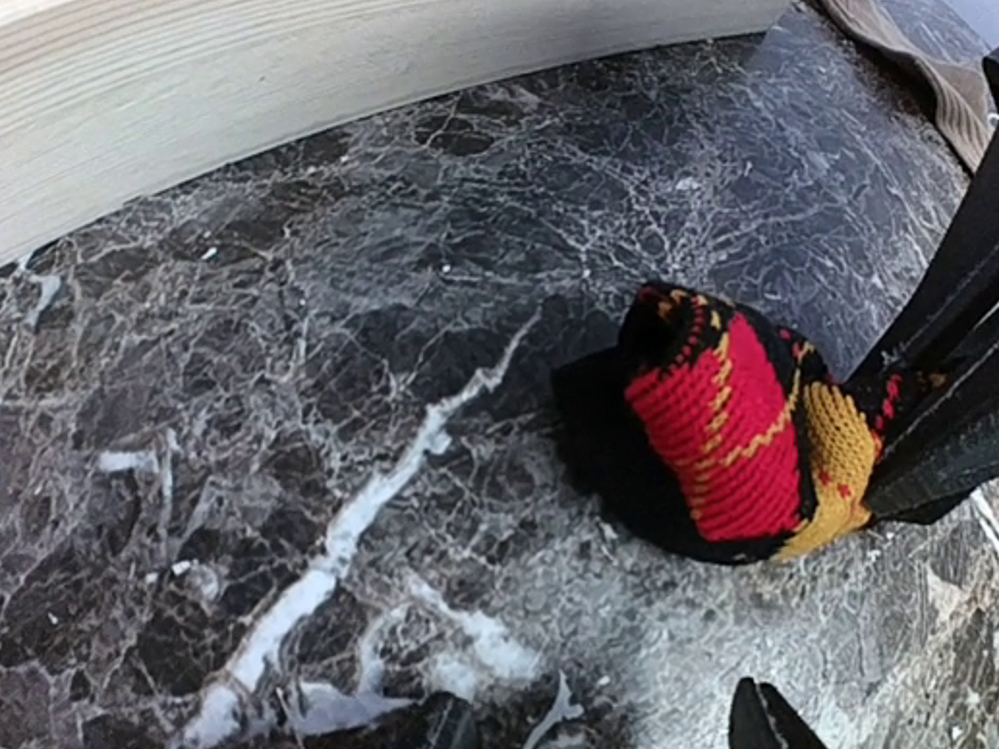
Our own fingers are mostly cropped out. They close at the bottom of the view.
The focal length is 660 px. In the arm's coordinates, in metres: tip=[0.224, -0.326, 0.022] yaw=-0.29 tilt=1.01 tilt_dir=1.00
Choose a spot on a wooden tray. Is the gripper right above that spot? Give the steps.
Wooden tray: at (172, 39)
Where the gripper would land: (568, 719)
Offset right in the image ≈ -0.092 m
Offset up in the image ≈ 0.097 m
Image right, in the arm's axes = (cos(yaw), sin(yaw)) = (cos(-0.29), sin(-0.29)) = (0.958, -0.286)
Image up, in the arm's axes = (-sin(yaw), cos(yaw)) = (0.286, 0.958)
Move = offset right × image right + offset up × image up = -0.092 × (0.958, -0.286) + 0.097 × (0.286, 0.958) = (-0.060, 0.119) m
Goal = tip + move = (0.224, -0.326) + (-0.060, 0.119) = (0.164, -0.207) m
Length of the move = √((-0.060)² + 0.119²) = 0.133 m
Lined up (within 0.02 m)? 0.133 ≥ 0.02, so no
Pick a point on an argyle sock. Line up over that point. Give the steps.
Argyle sock: at (713, 435)
Where the gripper would land: (568, 719)
Offset right in the image ≈ 0.007 m
Offset up in the image ≈ 0.040 m
Image right, in the arm's axes = (cos(yaw), sin(yaw)) = (cos(-0.29), sin(-0.29)) = (0.958, -0.286)
Image up, in the arm's axes = (-sin(yaw), cos(yaw)) = (0.286, 0.958)
Move = offset right × image right + offset up × image up = 0.007 × (0.958, -0.286) + 0.040 × (0.286, 0.958) = (0.018, 0.036) m
Goal = tip + move = (0.224, -0.326) + (0.018, 0.036) = (0.242, -0.290) m
Length of the move = √(0.018² + 0.036²) = 0.040 m
Lined up already (within 0.02 m)? 0.040 ≥ 0.02, so no
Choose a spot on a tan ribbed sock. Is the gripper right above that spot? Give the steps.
Tan ribbed sock: at (959, 87)
Where the gripper would land: (568, 719)
Offset right in the image ≈ 0.221 m
Offset up in the image ≈ 0.287 m
Image right, in the arm's axes = (cos(yaw), sin(yaw)) = (cos(-0.29), sin(-0.29)) = (0.958, -0.286)
Image up, in the arm's axes = (-sin(yaw), cos(yaw)) = (0.286, 0.958)
Move = offset right × image right + offset up × image up = 0.221 × (0.958, -0.286) + 0.287 × (0.286, 0.958) = (0.294, 0.212) m
Goal = tip + move = (0.224, -0.326) + (0.294, 0.212) = (0.518, -0.114) m
Length of the move = √(0.294² + 0.212²) = 0.362 m
Lined up (within 0.02 m)? 0.362 ≥ 0.02, so no
